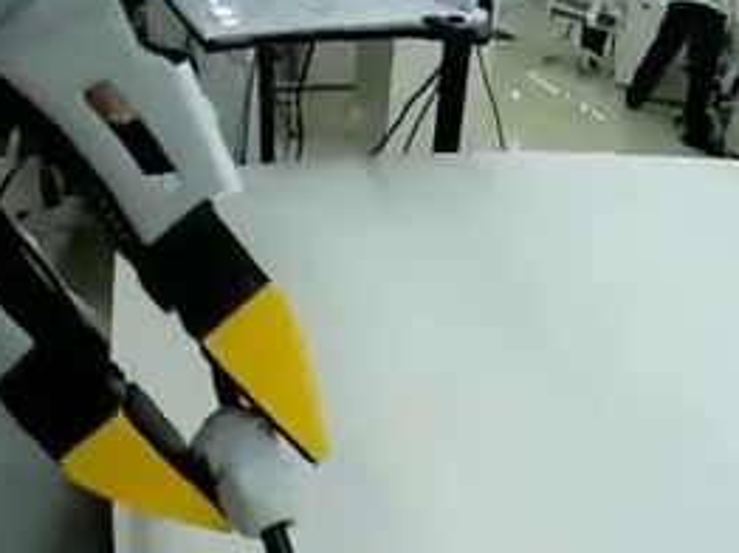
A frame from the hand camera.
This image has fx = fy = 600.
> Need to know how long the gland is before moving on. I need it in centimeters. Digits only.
3.1
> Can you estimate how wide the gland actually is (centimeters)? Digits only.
1.9
